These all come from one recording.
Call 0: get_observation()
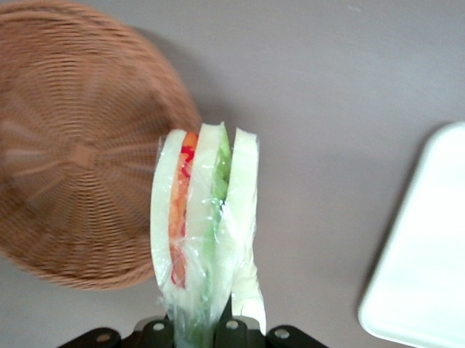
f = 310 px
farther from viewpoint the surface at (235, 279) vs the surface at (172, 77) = the surface at (172, 77)
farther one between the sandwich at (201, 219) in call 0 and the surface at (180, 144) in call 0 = the surface at (180, 144) in call 0
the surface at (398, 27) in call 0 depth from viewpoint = 29.1 cm
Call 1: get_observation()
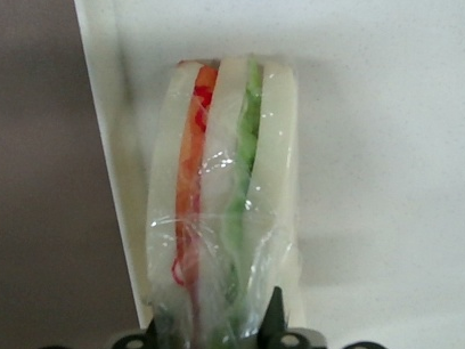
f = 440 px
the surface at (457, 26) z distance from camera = 16.7 cm
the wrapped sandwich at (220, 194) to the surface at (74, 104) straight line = 9.9 cm
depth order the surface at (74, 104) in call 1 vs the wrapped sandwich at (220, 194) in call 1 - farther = the surface at (74, 104) in call 1
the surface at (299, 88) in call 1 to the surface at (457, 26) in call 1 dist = 6.9 cm
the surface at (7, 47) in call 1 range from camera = 19.4 cm
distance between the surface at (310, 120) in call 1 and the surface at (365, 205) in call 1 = 4.8 cm
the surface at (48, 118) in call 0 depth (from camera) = 35.2 cm
